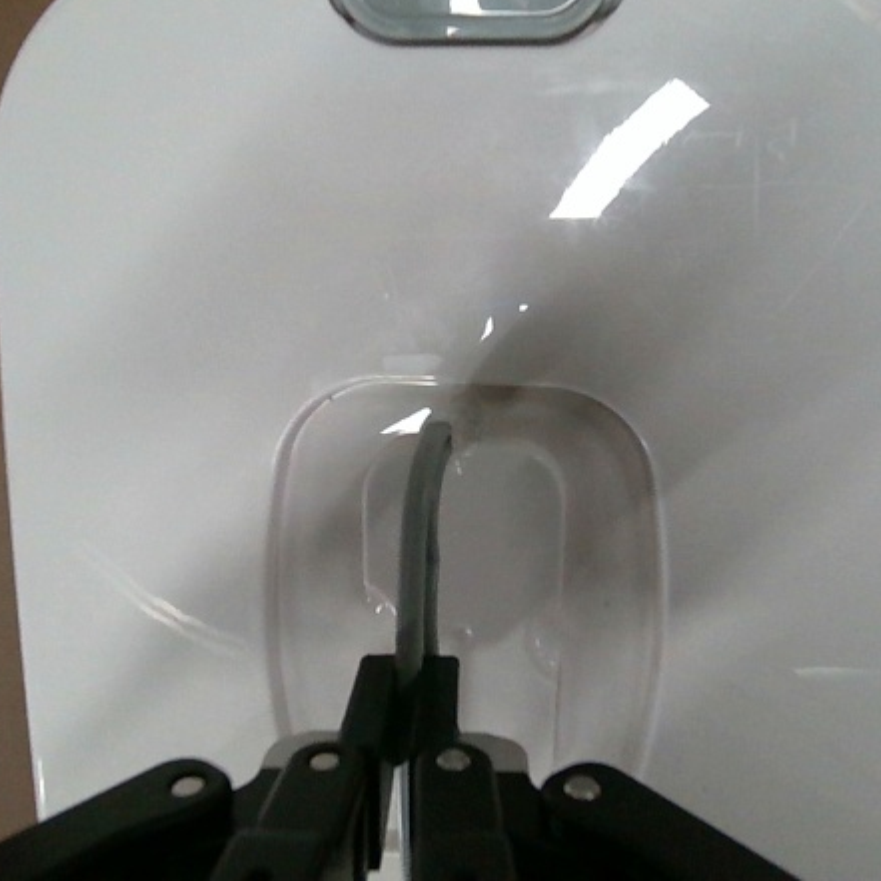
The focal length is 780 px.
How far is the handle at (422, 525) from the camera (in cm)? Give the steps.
Real size ≈ 6.0 cm
Edges: (411, 684), (430, 417)
Size in the image = √((430 − 411)² + (684 − 417)²) = 268 px
Distance from the camera = focal length × real size / size in the image = 780 × 6.0 / 268 = 17.5 cm
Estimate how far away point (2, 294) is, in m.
0.17
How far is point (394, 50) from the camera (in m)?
0.17
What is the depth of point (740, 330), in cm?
17.5
